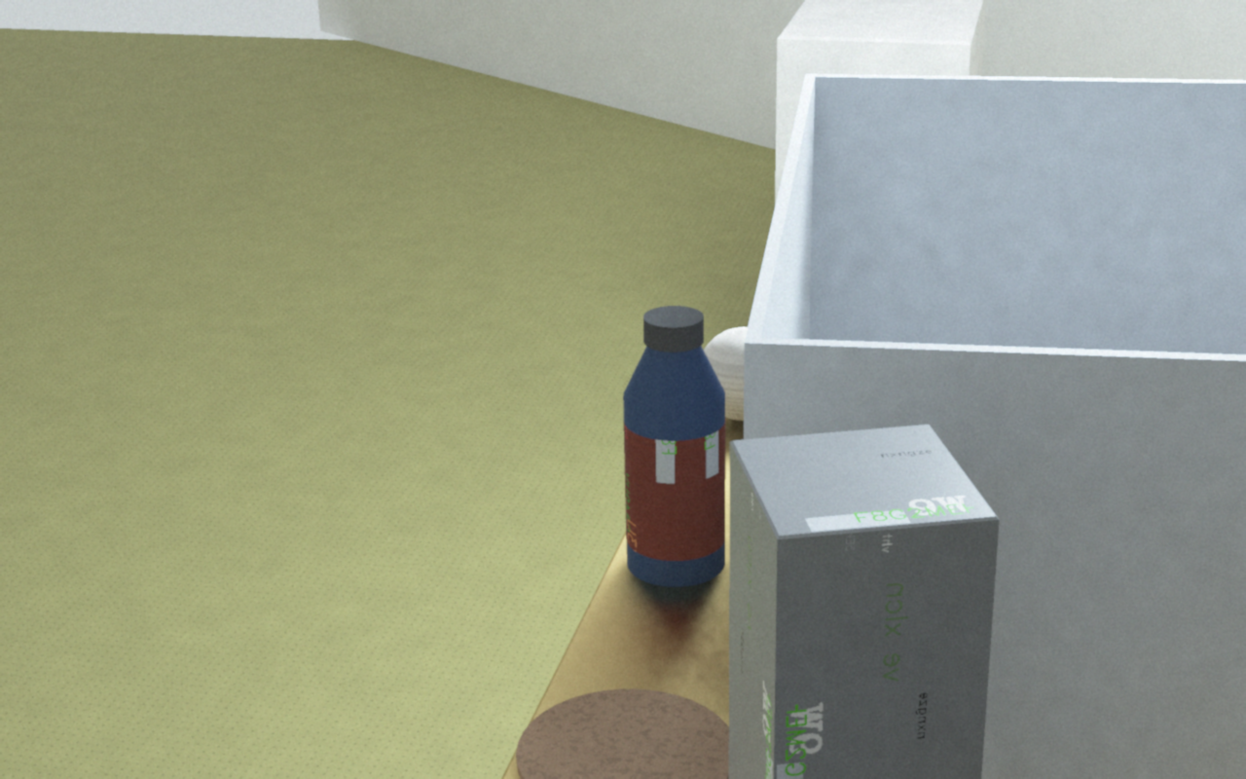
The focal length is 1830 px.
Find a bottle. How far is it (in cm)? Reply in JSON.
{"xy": [675, 455], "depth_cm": 90.4}
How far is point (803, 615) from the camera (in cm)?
53.4
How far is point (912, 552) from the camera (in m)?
0.531
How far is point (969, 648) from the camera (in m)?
0.547
